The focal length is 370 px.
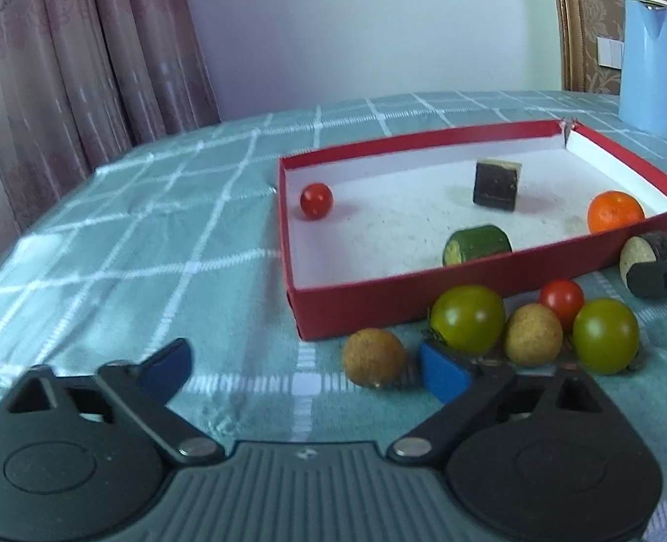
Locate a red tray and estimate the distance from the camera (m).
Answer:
(414, 296), 0.174 m

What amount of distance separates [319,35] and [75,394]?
4.187ft

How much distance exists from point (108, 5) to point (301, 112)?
0.737 m

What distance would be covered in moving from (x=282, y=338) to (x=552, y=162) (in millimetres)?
323

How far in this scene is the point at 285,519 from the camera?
4.5 centimetres

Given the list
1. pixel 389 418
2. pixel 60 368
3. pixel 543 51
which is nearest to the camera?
pixel 389 418

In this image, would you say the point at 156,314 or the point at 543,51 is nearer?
the point at 156,314

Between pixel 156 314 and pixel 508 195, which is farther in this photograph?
pixel 508 195

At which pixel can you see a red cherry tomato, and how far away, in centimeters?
(316, 201), 27.7 centimeters

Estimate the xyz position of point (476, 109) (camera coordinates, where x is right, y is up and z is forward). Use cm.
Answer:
(22.9, 24.8, 50.2)

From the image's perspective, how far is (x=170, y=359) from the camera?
0.112 metres

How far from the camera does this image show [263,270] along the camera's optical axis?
0.794 ft

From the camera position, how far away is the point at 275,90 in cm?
120.5

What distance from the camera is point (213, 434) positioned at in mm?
145

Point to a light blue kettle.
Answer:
[654, 71]

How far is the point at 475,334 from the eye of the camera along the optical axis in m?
0.150

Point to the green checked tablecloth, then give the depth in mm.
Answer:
[144, 237], 309 mm

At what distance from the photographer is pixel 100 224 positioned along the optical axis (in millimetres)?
354

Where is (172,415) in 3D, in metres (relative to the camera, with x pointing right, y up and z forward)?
(-0.034, -0.032, 0.070)

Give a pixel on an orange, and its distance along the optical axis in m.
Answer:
(616,212), 0.189 m

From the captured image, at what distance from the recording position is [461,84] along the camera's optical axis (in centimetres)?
104.8

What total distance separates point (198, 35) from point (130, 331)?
4.410 ft
